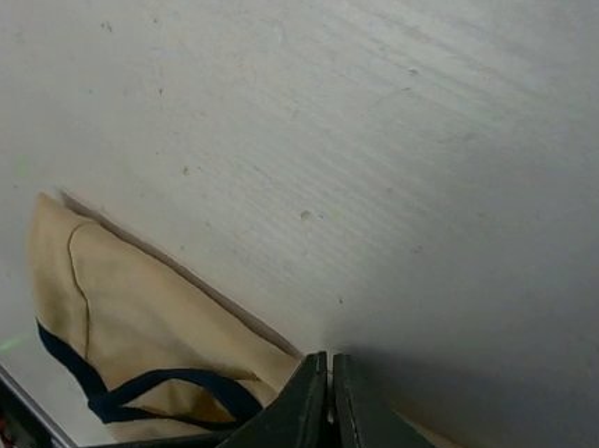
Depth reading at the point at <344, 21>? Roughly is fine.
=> 10 cm
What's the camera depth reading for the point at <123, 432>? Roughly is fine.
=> 23 cm
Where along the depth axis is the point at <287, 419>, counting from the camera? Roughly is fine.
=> 9 cm
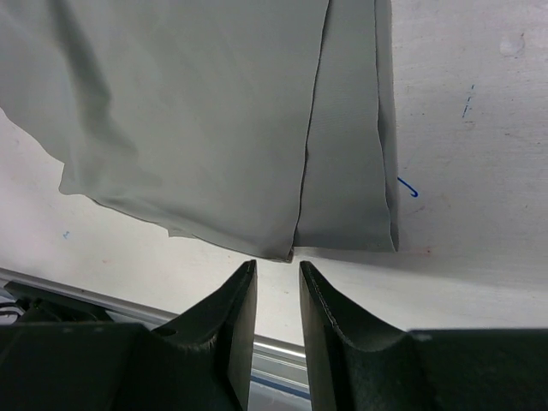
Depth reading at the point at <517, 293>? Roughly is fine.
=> 12 cm
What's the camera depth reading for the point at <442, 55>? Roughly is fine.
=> 9 cm
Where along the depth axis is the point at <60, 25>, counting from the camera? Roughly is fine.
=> 12 cm
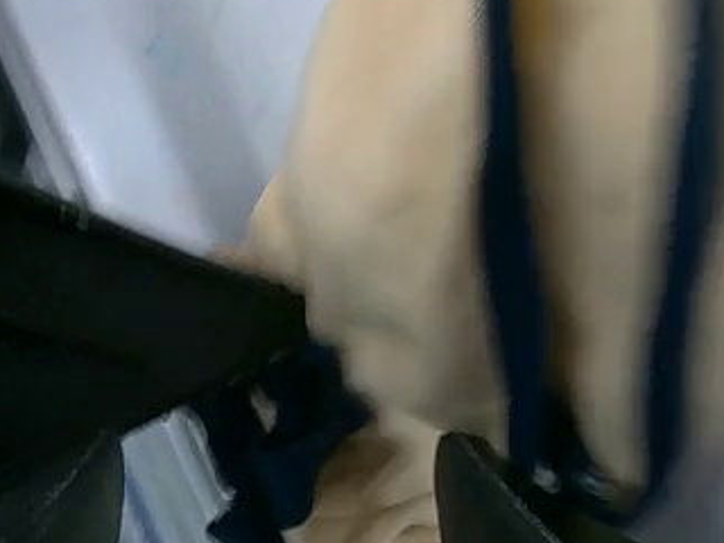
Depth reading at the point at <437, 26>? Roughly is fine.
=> 12 cm
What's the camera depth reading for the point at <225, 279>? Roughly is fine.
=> 17 cm
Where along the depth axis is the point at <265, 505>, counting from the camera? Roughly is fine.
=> 17 cm
